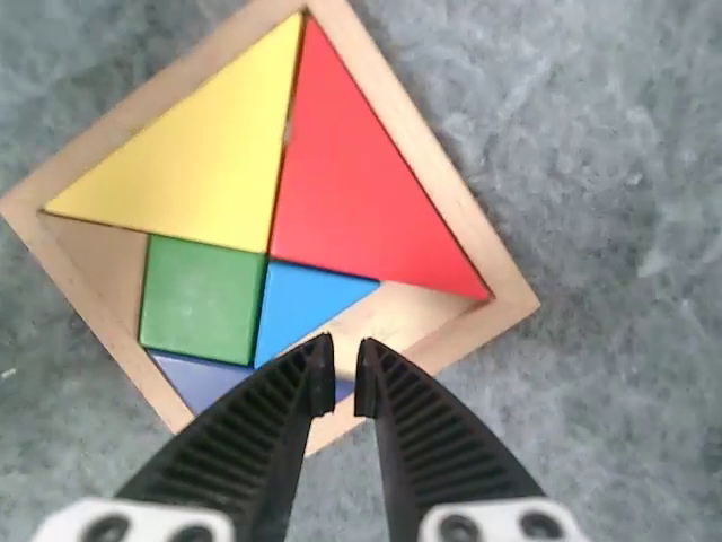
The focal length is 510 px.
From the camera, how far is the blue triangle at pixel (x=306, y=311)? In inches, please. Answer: 6.3 in from the camera.
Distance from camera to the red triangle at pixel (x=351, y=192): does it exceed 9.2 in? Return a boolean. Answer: False
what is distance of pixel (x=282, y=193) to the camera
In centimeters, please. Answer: 15.2 cm.
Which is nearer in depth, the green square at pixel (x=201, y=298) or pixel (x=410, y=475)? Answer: It's pixel (x=410, y=475).
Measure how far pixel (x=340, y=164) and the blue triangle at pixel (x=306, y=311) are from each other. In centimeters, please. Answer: Best guess: 4.6 cm.
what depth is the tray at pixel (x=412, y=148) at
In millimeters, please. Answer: Roughly 150 mm from the viewpoint.
